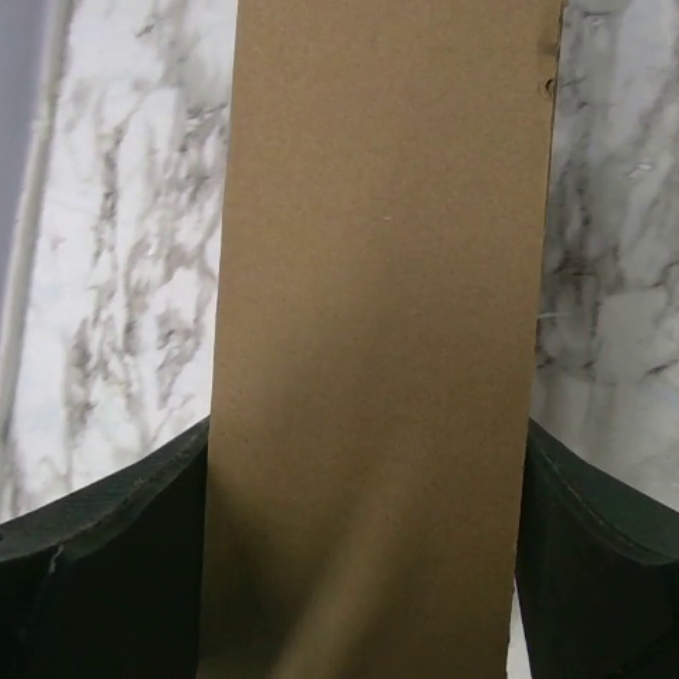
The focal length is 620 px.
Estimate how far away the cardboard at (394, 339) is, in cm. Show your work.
Physical size ≈ 5.8 cm
Edge pixels: (218, 327), (532, 350)
Apparent size = √((532 − 218)² + (350 − 327)²) = 315 px
Depth = focal length × physical size / apparent size = 620 × 5.8 / 315 = 11.4 cm
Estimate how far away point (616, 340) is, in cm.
28.5
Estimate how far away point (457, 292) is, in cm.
11.1
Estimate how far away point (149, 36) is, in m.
0.416
